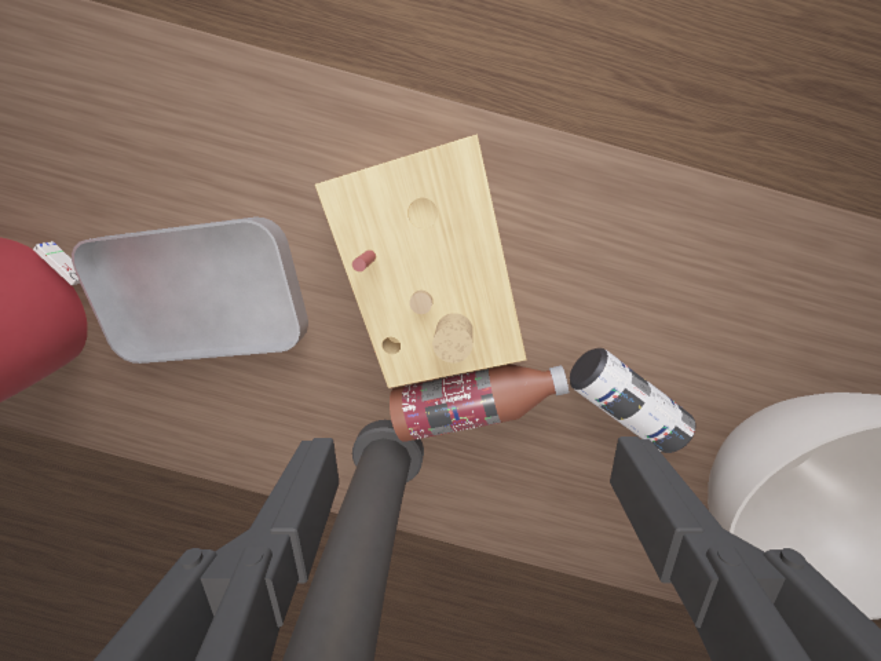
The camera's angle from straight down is 22 degrees.
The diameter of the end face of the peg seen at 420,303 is 2.1 cm.
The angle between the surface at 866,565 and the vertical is 17 degrees.
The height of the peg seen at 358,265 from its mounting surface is 3.7 cm.
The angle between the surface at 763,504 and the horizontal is 45 degrees.
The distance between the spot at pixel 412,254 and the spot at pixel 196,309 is 28.2 cm.
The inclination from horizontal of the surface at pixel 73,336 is 83 degrees.
